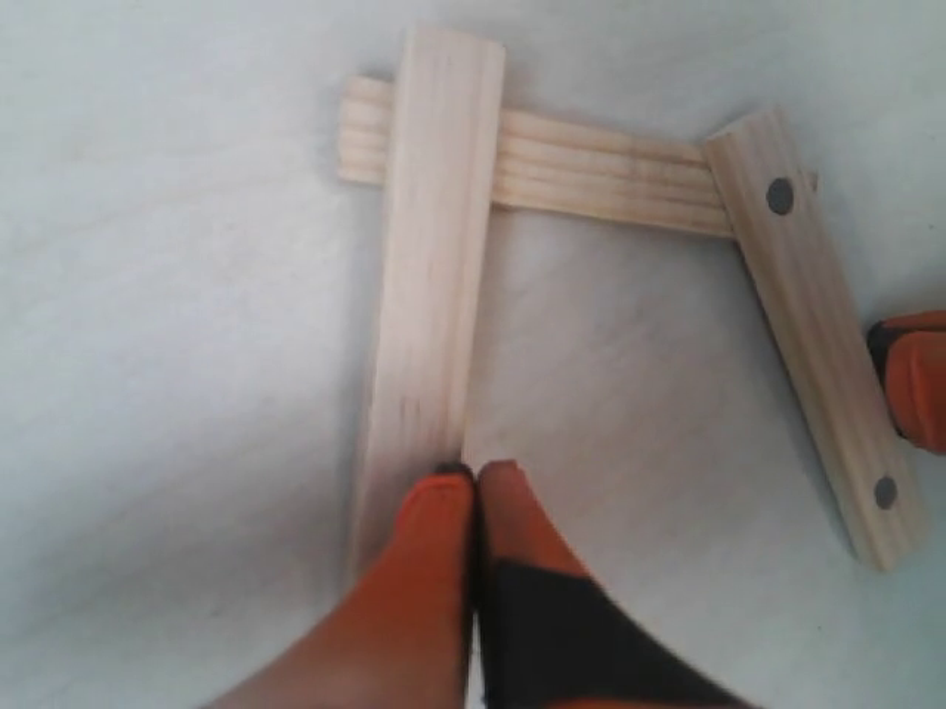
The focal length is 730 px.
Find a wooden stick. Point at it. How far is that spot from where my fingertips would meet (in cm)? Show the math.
Where the fingertips would meet: at (480, 515), depth: about 12.0 cm
Wooden stick: at (790, 254), depth: about 15.7 cm
Ahead = object depth - fingertip depth = 15.7 - 12.0 = 3.7 cm
Right of the fingertips: about 6.7 cm
Down from the fingertips: about -4.6 cm
Total distance = sqrt(ahead^2 + right^2 + down^2) = sqrt(3.7^2 + 6.7^2 + (-4.6)^2) = 8.9 cm
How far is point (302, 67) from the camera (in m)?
0.130
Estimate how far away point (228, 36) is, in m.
0.125
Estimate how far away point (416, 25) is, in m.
0.121
